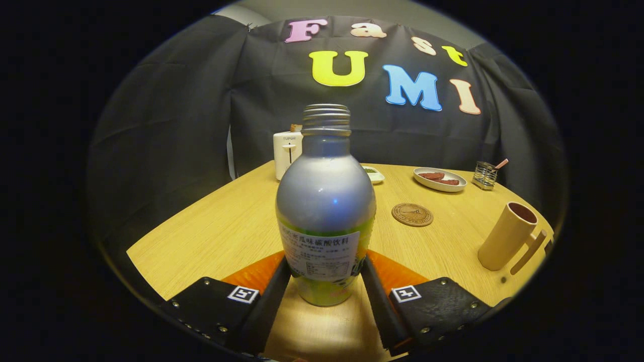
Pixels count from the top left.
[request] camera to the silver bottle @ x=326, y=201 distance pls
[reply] About 8.0 cm from the camera.
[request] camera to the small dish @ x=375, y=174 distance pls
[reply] About 49.9 cm from the camera.
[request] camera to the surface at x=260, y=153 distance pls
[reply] About 79.3 cm from the camera.
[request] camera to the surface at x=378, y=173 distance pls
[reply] About 50.5 cm from the camera.
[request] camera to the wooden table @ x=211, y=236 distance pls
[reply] About 21.6 cm from the camera.
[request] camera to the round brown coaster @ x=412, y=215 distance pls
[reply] About 29.1 cm from the camera.
